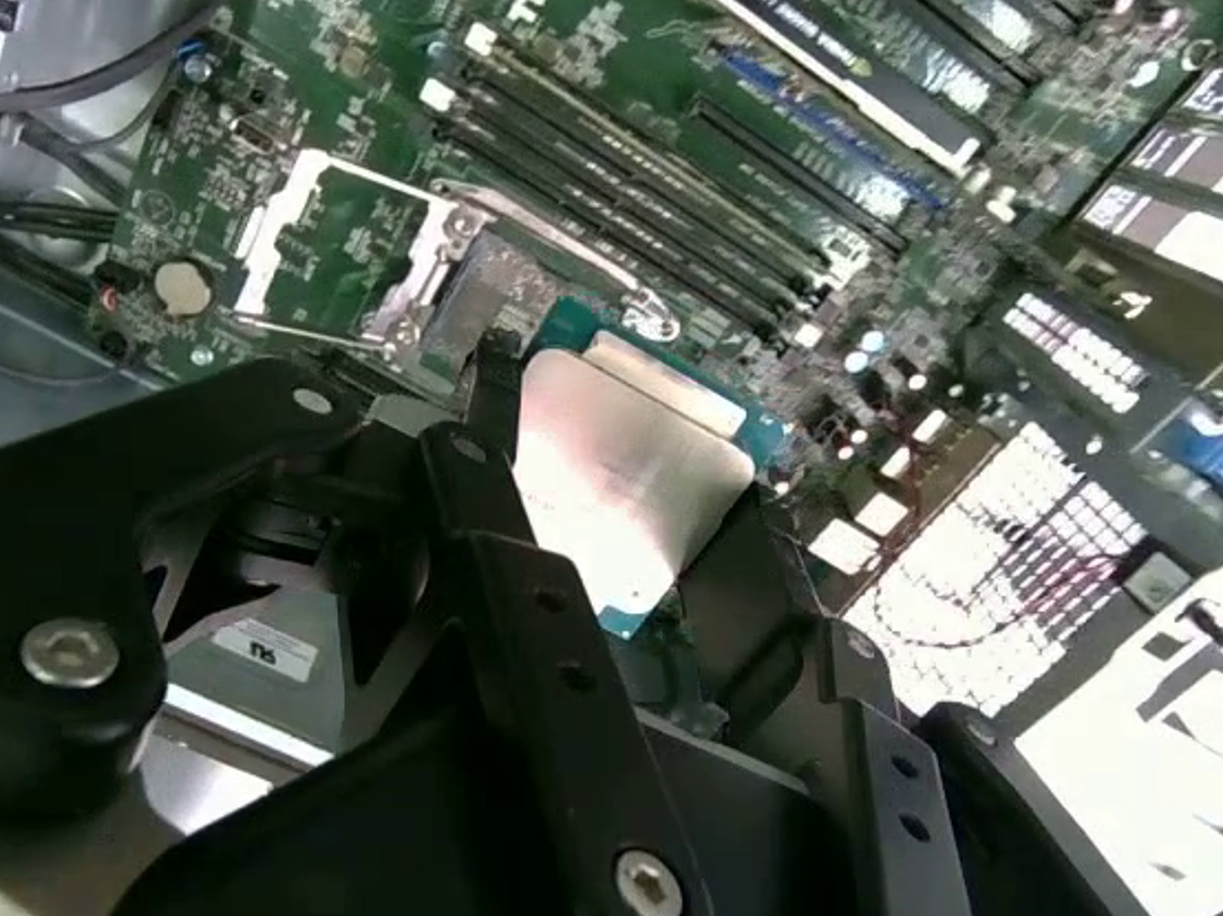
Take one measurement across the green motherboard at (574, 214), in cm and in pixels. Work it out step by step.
Physical size ~ 33.4 cm
Edges: (124, 214), (1071, 214)
Size in the image = 1071 - 124 = 947 px
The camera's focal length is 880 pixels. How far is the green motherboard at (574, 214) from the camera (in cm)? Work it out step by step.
Distance = focal length * physical size / size in the image = 880 * 33.4 / 947 = 31.0 cm
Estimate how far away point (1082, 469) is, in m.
0.272
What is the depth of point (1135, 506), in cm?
24.2
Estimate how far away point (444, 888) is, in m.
0.064
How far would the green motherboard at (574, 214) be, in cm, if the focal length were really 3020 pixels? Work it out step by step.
Distance = focal length * physical size / size in the image = 3020 * 33.4 / 947 = 106.5 cm
